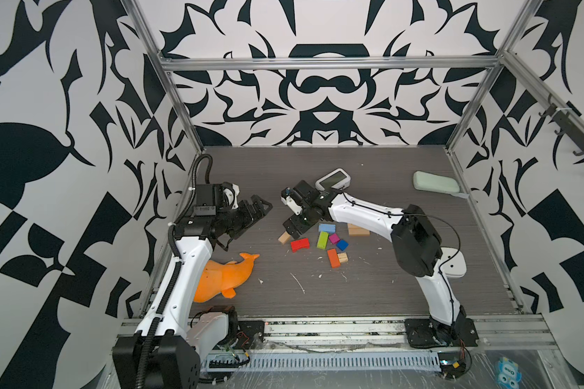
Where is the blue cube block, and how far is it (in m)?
(342, 244), 0.930 m
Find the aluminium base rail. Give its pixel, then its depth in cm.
(358, 334), 76.6 cm
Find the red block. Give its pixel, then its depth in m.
(299, 244), 0.904 m
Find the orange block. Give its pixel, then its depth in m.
(335, 262), 0.882 m
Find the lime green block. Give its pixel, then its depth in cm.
(322, 239), 93.2 cm
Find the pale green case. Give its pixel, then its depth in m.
(422, 180), 1.087 m
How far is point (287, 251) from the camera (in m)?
0.916
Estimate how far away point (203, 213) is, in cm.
60.4
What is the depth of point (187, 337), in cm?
51.0
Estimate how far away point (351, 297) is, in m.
0.828
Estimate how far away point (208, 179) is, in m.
0.710
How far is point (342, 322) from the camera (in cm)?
78.5
